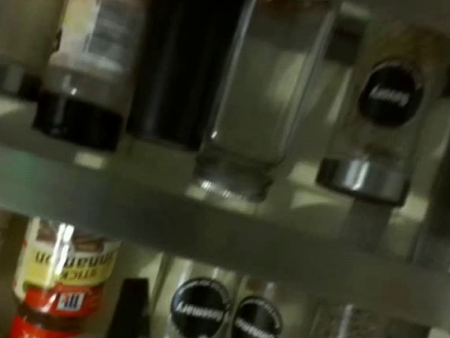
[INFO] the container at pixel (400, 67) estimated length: 8.0 cm
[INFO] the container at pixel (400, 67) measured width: 3.7 cm
